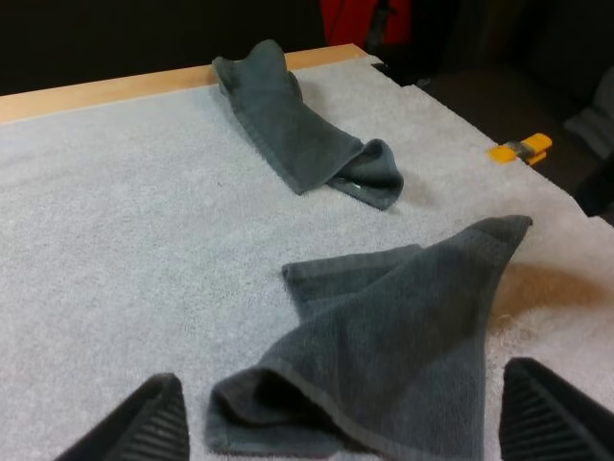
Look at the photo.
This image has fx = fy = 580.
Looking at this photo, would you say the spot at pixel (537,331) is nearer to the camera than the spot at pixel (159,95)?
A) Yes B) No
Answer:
A)
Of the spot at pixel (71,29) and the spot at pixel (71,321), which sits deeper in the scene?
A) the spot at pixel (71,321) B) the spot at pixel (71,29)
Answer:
B)
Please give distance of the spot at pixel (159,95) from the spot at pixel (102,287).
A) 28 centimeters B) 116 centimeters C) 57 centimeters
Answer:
A)
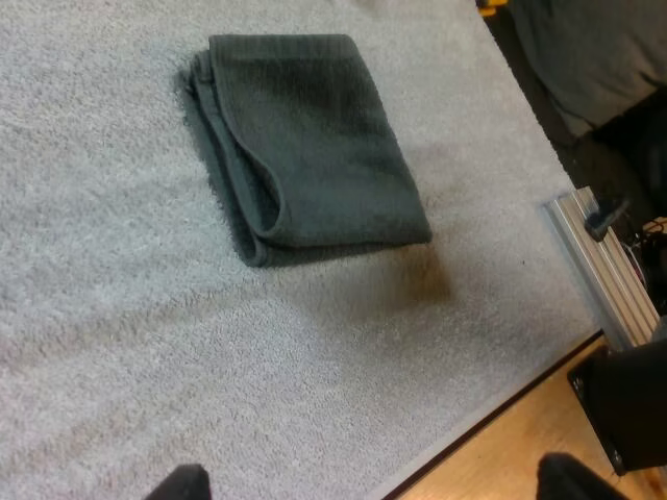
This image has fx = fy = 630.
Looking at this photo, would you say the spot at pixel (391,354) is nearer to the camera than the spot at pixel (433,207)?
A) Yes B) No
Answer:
A)
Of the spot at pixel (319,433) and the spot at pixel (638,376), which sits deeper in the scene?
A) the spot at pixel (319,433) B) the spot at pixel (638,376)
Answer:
B)
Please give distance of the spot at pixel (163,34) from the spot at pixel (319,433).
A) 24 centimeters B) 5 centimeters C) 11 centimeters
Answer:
A)
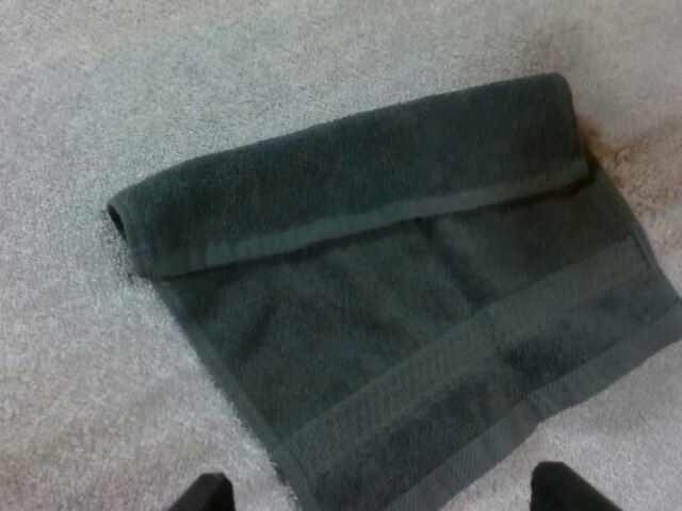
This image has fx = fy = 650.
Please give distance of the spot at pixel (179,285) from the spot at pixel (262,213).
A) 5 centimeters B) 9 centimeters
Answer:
A)
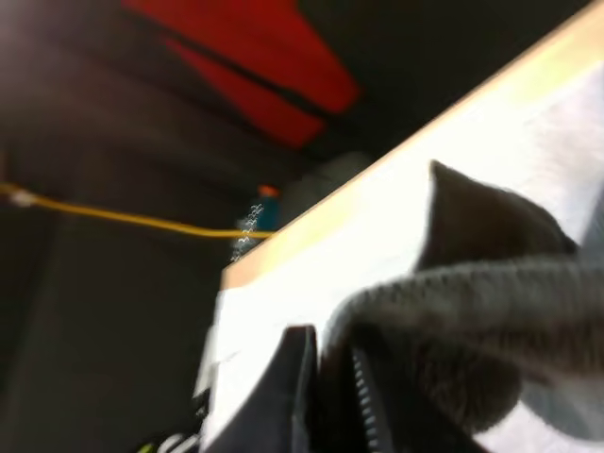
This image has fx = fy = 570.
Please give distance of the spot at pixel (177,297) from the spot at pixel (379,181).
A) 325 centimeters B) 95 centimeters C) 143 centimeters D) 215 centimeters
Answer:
B)
